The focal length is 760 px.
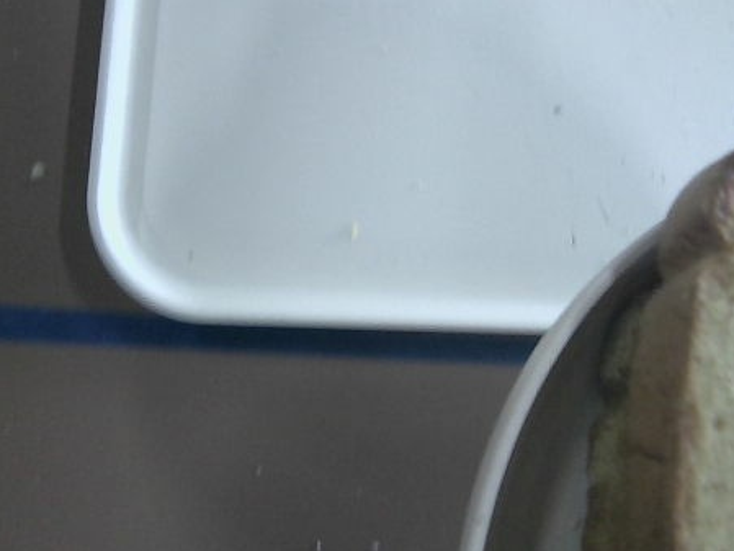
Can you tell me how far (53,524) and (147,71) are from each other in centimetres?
13.5

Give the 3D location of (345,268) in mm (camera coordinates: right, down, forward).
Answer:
(-7, -2, 253)

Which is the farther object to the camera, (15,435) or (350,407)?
(350,407)

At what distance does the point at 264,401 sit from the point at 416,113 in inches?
4.33

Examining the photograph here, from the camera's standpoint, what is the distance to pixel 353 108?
25.5 cm

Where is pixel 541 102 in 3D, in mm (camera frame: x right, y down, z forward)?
(66, -65, 280)

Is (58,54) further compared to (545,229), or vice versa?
(545,229)

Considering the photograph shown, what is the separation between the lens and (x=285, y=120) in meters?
0.247

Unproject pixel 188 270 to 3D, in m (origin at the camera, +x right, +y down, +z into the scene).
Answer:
(-0.054, -0.002, 0.236)

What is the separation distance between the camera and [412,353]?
0.264m

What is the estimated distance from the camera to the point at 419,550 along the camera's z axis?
0.264 m

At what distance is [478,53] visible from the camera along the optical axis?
0.272m

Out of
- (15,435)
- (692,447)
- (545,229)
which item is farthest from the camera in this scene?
(545,229)

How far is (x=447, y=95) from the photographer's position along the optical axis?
267mm

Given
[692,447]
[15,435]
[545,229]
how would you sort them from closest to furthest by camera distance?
[692,447], [15,435], [545,229]

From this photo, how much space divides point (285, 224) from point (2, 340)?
8.8 cm

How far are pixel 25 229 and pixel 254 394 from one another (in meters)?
0.084

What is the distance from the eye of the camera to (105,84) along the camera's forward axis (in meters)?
0.227

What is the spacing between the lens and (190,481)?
239mm

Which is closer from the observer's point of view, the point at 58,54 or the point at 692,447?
the point at 692,447

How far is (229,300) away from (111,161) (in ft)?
0.177

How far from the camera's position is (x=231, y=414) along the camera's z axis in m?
0.243

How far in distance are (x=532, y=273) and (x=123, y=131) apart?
0.148 metres
